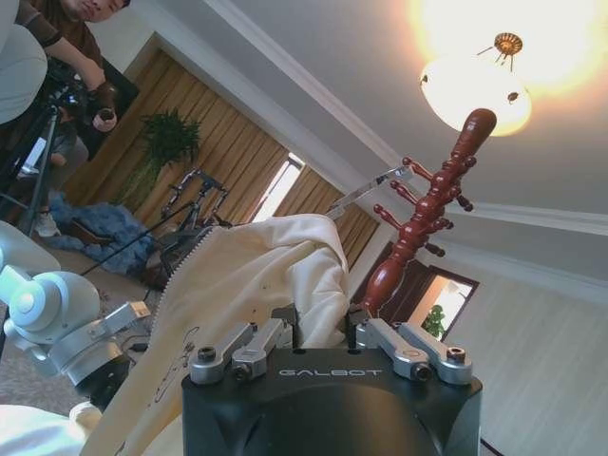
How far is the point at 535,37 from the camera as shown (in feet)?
5.908

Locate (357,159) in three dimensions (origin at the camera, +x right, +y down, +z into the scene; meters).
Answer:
(0.709, -0.865, 4.512)

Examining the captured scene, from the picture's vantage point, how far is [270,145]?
536.5 cm

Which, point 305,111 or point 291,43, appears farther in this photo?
point 305,111

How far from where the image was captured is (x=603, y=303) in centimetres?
339.5

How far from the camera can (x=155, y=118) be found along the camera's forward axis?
430.6 centimetres

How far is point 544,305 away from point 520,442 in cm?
135.4

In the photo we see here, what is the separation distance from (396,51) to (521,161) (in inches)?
49.45

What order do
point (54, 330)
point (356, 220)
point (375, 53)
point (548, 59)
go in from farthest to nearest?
point (356, 220), point (375, 53), point (548, 59), point (54, 330)

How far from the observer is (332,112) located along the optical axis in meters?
3.740

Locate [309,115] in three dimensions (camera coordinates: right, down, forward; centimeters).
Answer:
(11.3, -129.1, 417.1)

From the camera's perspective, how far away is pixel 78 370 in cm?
44.4

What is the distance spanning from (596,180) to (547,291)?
1.825 metres

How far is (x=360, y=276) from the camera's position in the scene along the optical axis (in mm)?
5484

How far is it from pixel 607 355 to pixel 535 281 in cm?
102.2

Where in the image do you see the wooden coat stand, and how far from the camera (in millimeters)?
(433,203), 1100 millimeters

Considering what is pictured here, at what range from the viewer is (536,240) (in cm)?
352.0

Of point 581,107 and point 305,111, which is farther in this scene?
point 305,111
